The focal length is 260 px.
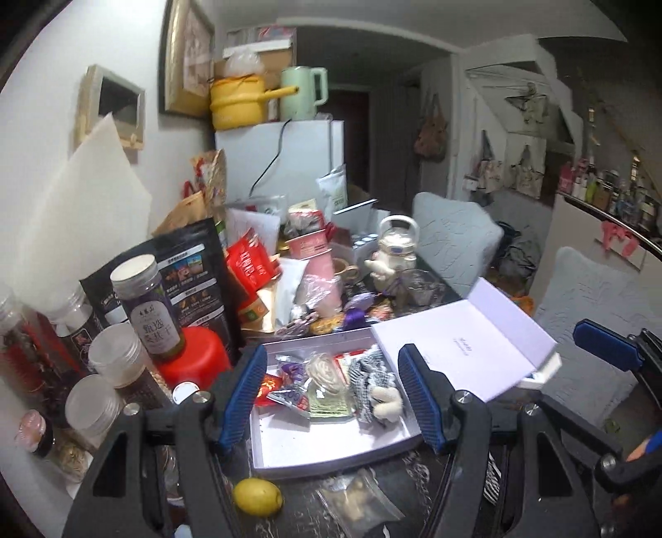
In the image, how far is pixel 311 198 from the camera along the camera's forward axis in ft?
3.330

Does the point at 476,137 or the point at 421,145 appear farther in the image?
the point at 421,145

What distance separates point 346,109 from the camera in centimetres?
318.2

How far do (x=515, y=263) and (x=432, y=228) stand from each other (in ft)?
4.630

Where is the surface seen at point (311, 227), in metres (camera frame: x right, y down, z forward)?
(-0.057, -0.164, 0.789)

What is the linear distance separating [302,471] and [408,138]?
3.340m

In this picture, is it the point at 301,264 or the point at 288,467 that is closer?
the point at 288,467

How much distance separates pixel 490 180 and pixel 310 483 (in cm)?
227.5

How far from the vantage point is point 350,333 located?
44.4 centimetres

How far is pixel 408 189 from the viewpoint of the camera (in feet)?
9.800

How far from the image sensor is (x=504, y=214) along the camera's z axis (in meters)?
1.932

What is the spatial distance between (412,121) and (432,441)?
3.307m

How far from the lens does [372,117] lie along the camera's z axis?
3.261m

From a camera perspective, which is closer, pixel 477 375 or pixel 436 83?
pixel 477 375

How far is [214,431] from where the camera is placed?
0.203 ft

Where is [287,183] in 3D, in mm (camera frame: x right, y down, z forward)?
(-170, -387, 963)

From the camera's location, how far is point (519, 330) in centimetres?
35.0
